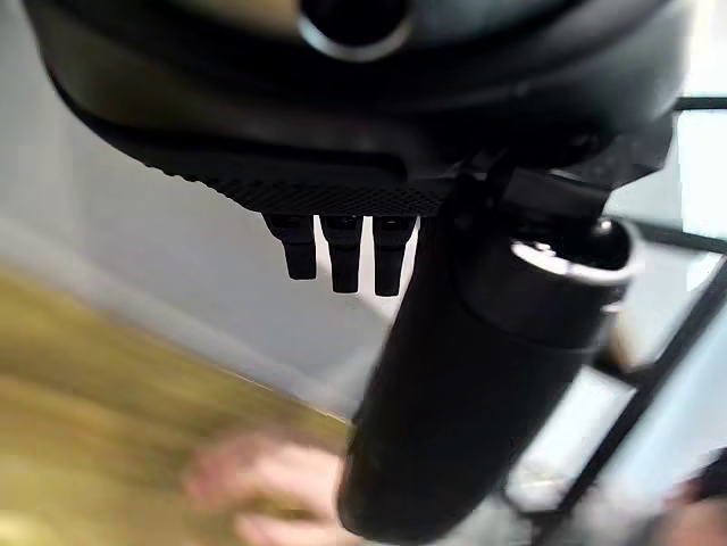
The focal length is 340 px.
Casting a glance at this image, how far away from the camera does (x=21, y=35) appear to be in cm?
25.4

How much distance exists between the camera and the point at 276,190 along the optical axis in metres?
0.072

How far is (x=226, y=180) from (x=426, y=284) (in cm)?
4.3

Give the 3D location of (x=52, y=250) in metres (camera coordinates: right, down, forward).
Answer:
(-0.288, -0.032, 0.304)

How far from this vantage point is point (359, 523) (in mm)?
108

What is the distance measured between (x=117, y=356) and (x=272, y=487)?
199 millimetres

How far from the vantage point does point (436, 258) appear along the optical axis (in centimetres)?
6.1

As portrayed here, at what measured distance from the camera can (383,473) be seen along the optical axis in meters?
0.092

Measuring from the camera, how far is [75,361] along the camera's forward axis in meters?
0.302

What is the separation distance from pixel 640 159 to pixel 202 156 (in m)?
0.068

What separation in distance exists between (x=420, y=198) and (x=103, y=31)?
52mm

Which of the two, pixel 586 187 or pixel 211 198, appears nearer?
pixel 586 187

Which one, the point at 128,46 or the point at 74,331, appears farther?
the point at 74,331

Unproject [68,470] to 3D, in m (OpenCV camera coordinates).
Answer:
(-0.231, 0.136, 0.255)

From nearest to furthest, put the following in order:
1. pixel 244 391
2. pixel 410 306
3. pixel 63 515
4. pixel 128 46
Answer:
pixel 128 46
pixel 410 306
pixel 63 515
pixel 244 391

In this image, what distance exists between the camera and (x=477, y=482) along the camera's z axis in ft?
0.268

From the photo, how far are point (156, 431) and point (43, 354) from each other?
0.120 m

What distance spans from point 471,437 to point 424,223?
0.045 m

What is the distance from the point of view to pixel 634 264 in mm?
51

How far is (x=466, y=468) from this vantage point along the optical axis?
0.258ft

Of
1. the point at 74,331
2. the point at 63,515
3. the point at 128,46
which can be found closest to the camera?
the point at 128,46

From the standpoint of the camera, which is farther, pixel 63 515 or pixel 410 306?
pixel 63 515

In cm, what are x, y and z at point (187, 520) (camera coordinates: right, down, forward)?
(-15.7, 19.1, 28.3)
